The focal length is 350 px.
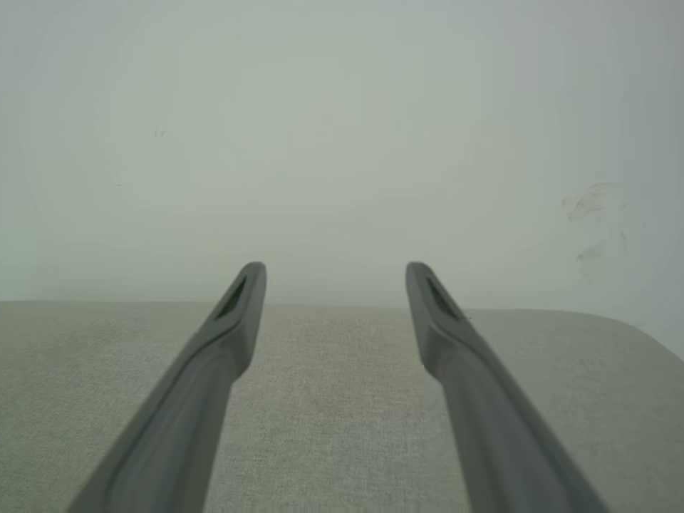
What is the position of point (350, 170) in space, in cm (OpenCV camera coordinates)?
(1.4, -14.9, 60.2)

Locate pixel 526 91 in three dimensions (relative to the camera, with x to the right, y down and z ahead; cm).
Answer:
(28.5, -25.6, 53.7)

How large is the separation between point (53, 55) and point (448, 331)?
0.821 m

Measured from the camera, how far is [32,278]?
2.448ft

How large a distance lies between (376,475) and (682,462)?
0.240m

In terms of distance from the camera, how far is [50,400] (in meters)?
0.323

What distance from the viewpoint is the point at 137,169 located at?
24.99 inches

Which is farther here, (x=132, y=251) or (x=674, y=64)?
(x=132, y=251)

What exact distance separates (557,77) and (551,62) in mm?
24

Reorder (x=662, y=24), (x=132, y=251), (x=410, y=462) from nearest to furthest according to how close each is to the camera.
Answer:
(x=410, y=462) < (x=662, y=24) < (x=132, y=251)

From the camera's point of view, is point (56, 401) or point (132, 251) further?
point (132, 251)

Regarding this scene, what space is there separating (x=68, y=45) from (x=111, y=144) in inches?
6.94

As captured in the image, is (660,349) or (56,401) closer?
(56,401)

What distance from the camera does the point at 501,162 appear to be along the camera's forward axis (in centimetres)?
57.8

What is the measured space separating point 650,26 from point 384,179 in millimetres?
444

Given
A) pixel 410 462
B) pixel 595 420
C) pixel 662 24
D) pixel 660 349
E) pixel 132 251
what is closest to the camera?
pixel 410 462

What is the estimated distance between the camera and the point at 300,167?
1.993 ft

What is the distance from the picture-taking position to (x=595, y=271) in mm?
628

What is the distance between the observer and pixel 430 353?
8.6 cm

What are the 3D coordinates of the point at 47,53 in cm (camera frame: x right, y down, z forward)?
(-52.3, -36.1, 57.5)

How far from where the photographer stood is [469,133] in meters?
0.566

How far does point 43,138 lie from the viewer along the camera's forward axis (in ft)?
2.068

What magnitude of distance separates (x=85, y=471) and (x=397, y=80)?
604 millimetres
